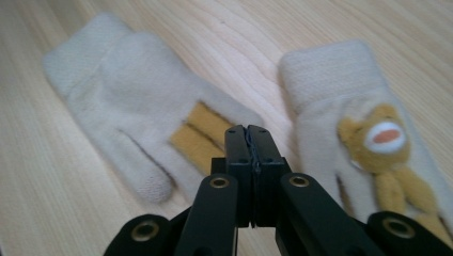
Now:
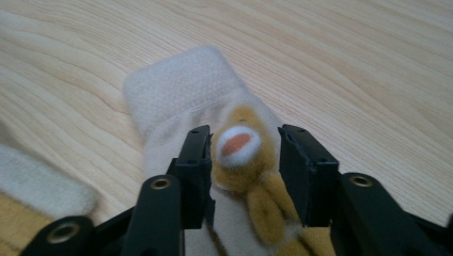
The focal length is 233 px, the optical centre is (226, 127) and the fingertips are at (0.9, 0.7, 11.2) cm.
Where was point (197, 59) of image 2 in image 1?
[351, 52]
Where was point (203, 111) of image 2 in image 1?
[351, 100]
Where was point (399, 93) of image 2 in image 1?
out of view
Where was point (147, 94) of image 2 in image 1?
[306, 74]
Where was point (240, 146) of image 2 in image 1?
[390, 139]
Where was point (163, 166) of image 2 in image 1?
[315, 136]
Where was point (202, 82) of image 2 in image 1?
[354, 75]
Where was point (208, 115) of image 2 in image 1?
[355, 104]
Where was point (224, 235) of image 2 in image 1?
[357, 200]
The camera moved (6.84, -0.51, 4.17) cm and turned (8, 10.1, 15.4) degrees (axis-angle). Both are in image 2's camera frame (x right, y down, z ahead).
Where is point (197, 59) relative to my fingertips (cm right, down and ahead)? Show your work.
Match in image 1: (351, 52)
Lens distortion: small
Corrected for the turn = (351, 52) rotated by (-8, -10.1, -15.4) degrees = (282, 68)
Disparity in x = 282 - 197 = 85 px
Pixels from centre = 282 - 226 = 56 px
Depth = (focal length × move right - pixels from centre × move ahead) / disparity = (233 × 6.84 - 56 × 4.17) / 85 = (1593.72 - 233.52) / 85 = 1360.2 / 85 = 16.0 cm
Right of the camera = (x - centre x) × depth / focal length = (197 - 226) × 16.0 / 233 = -2.0 cm
Down from the camera = (y - centre y) × depth / focal length = (59 - 127) × 16.0 / 233 = -4.7 cm
From the fingertips = (right, down, depth) - fingertips = (-2.0, -4.7, 16.0) - (0.9, 0.7, 11.2) = (-2.9, -5.4, 4.8) cm
Between the fingers? no
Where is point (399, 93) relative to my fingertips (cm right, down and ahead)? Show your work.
Match in image 1: out of view, so can't triangulate
Depth ≈ 17.5 cm
Right of the camera = (x - centre x) × depth / focal length = (399 - 226) × 17.5 / 233 = 13.0 cm
Down from the camera = (y - centre y) × depth / focal length = (93 - 127) × 17.5 / 233 = -2.6 cm
From the fingertips = (right, down, depth) - fingertips = (13.0, -2.6, 17.5) - (0.9, 0.7, 11.2) = (12.1, -3.3, 6.3) cm
Between the fingers? no
